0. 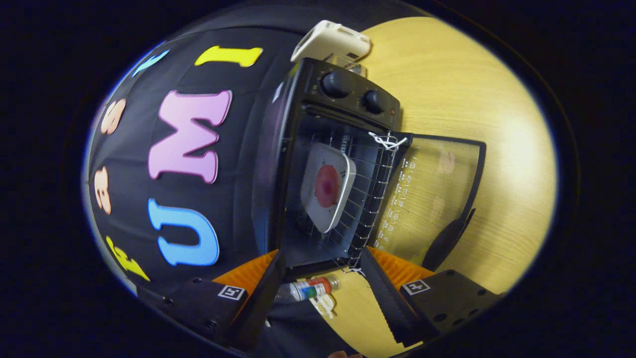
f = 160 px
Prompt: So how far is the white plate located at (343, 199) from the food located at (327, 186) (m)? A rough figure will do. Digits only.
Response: 0.05

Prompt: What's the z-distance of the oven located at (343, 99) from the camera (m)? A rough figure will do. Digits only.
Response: 0.16

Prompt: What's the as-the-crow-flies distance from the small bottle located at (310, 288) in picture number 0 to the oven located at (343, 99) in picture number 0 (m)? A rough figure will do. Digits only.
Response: 0.40

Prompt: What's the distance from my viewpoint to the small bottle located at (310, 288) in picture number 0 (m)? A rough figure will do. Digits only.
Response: 0.29

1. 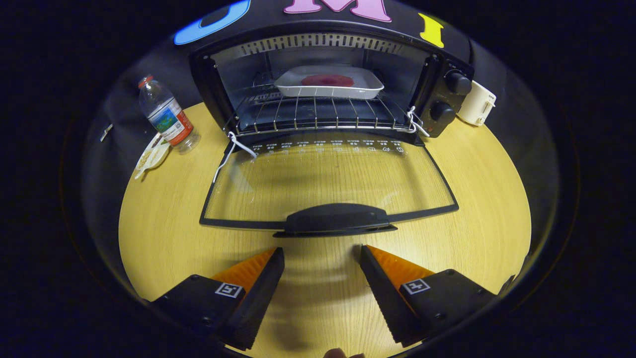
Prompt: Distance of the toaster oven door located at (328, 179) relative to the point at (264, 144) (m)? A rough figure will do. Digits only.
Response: 0.12

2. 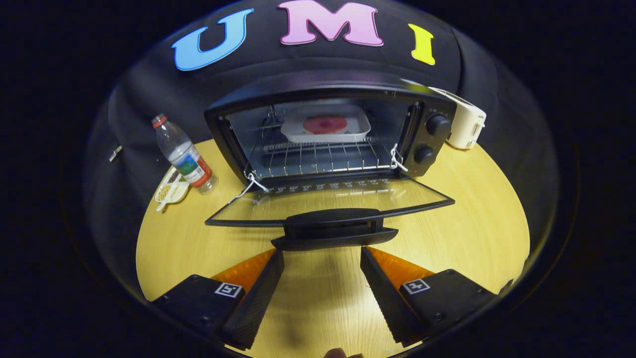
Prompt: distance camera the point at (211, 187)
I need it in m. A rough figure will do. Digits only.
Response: 0.30

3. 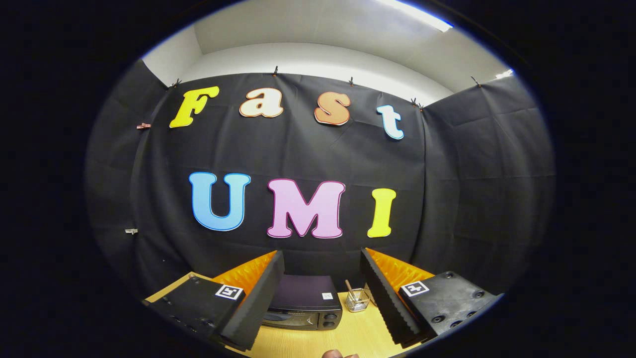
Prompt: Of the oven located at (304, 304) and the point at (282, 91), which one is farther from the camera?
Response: point at (282, 91)

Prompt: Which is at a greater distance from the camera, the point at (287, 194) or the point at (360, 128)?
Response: point at (360, 128)

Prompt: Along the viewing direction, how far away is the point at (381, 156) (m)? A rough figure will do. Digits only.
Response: 0.84

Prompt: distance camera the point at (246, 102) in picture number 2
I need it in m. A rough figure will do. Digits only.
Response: 0.14

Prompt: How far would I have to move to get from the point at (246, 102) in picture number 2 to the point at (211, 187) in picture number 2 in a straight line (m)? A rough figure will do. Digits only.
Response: 0.26

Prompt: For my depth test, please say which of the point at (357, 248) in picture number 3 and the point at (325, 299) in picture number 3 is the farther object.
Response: point at (357, 248) in picture number 3

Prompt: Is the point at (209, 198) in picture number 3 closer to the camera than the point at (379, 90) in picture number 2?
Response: no

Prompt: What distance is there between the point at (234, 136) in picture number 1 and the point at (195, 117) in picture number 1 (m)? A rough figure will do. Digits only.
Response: 0.30

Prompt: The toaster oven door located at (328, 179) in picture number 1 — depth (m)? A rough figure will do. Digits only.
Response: 0.19

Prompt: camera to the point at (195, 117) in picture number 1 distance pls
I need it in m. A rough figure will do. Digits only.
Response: 0.31

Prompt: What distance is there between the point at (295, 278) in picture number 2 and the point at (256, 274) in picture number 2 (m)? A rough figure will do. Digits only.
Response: 0.12

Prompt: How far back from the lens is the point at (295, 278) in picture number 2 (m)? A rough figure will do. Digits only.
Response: 0.19

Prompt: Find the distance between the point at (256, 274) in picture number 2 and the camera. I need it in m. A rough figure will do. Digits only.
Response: 0.09

